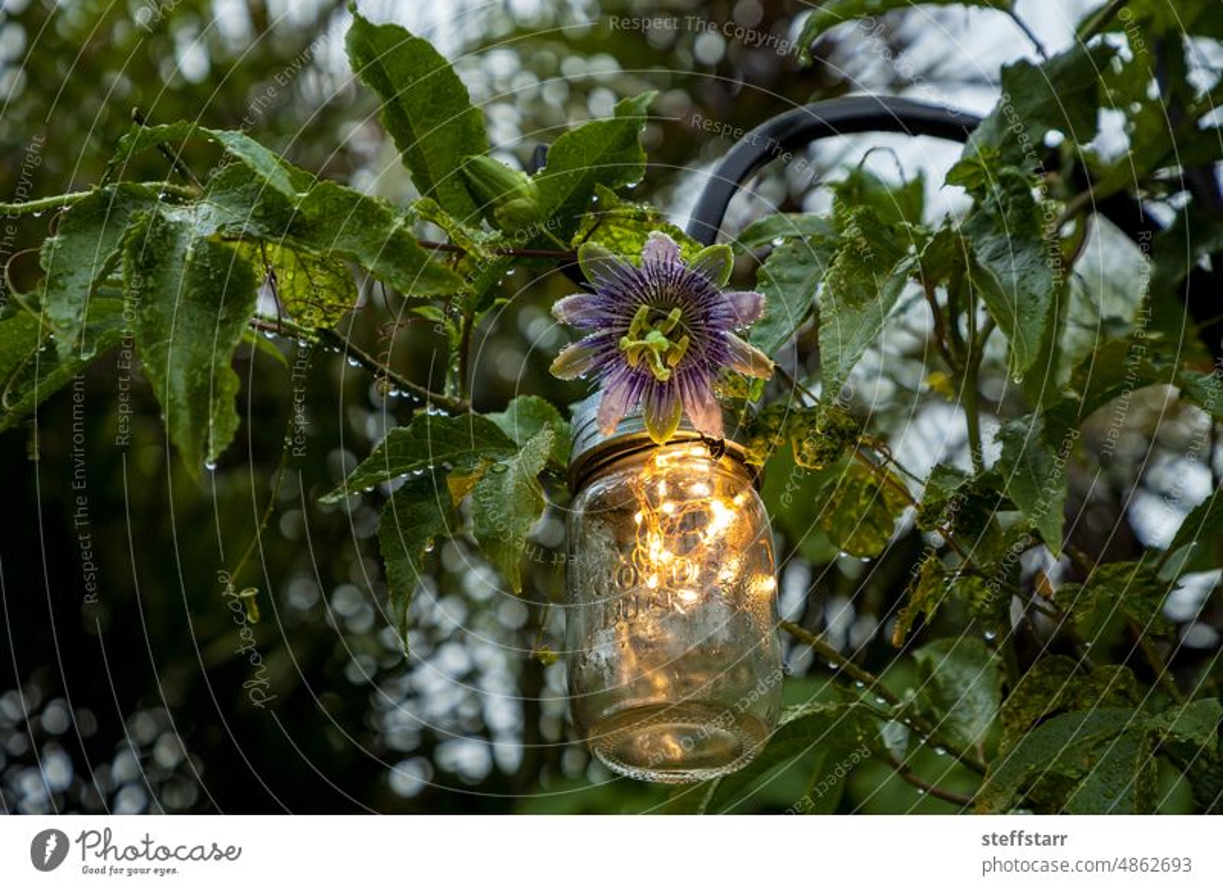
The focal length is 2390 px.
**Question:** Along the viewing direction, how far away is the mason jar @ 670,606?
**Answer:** 0.863 m

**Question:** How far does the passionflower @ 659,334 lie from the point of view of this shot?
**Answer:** 0.823 m

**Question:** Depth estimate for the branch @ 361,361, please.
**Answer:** 0.926 m

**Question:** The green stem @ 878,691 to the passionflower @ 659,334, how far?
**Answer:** 0.305 m

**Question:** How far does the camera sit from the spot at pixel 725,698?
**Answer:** 0.843 m

